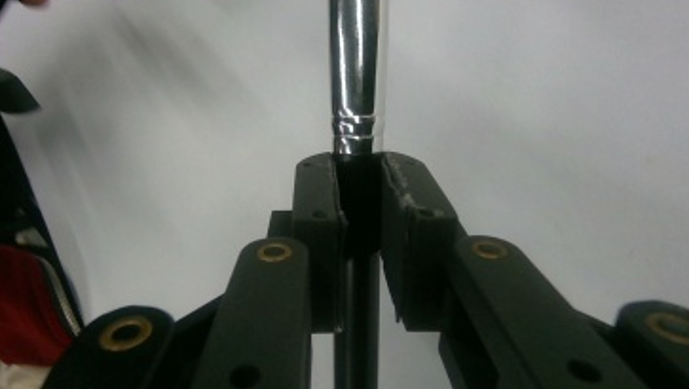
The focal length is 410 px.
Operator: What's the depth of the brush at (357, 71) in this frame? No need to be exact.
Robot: about 8 centimeters
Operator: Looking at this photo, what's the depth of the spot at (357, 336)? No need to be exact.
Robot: about 9 centimeters
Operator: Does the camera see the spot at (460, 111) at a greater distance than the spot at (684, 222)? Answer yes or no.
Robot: yes
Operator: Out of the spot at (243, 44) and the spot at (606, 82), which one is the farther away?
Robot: the spot at (243, 44)
